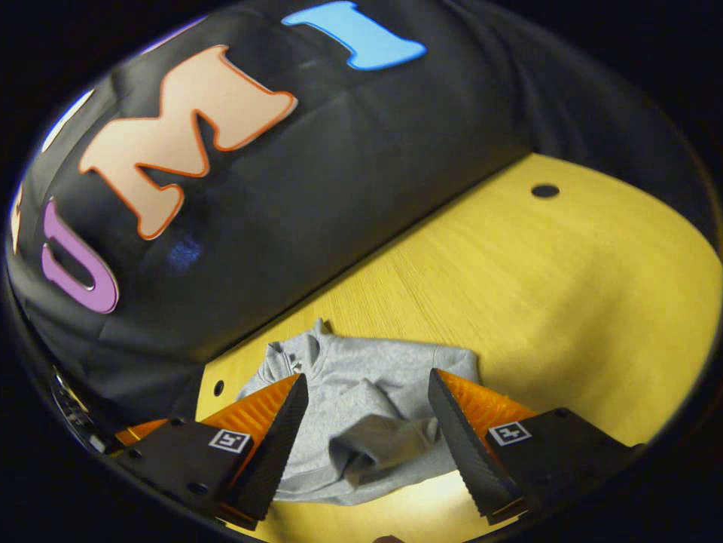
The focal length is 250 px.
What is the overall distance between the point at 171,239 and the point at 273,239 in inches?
7.95

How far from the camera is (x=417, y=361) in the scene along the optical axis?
0.775 feet

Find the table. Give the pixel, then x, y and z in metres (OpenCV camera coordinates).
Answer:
(560, 279), at (0.238, 0.009, 0.217)

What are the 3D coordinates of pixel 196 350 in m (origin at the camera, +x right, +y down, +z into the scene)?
(-0.423, 0.224, 0.484)

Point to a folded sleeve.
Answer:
(379,442)

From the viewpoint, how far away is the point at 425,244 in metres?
0.416

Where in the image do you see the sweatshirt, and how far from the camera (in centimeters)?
(372,362), 27.0 centimeters

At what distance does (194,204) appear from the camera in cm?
31.7

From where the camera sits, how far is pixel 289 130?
0.293m

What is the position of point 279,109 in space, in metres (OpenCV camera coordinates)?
(-0.124, -0.277, 0.271)

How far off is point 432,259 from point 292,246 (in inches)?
9.20

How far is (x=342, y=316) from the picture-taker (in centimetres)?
40.4

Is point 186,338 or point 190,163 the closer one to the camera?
point 190,163

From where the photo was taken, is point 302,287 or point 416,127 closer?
point 416,127

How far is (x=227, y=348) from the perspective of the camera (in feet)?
1.717

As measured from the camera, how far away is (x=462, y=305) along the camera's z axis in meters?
0.286

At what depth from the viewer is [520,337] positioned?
0.208 m

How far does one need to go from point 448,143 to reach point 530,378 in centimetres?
39.3

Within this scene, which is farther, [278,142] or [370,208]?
[370,208]

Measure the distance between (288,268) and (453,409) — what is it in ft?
1.241
